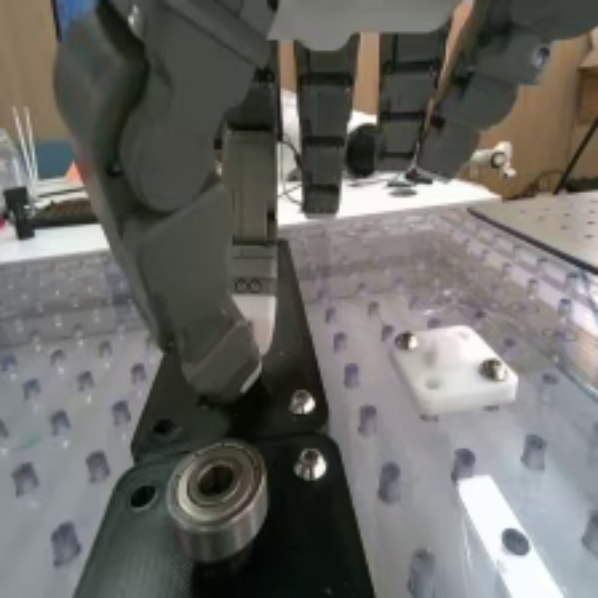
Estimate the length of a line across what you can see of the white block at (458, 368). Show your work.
Real span ≈ 3.7 cm
Edge pixels: (404, 376), (502, 362)
Span in pixels = √((502 - 404)² + (376 - 362)²) = 99 px
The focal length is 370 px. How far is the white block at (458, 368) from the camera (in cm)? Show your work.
Distance = focal length × real span / span in pixels = 370 × 3.7 / 99 = 13.8 cm
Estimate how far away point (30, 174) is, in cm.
109.8
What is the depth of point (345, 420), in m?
0.14
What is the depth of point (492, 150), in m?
2.42
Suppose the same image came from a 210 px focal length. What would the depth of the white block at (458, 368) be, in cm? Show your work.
Distance = focal length × real span / span in pixels = 210 × 3.7 / 99 = 7.8 cm
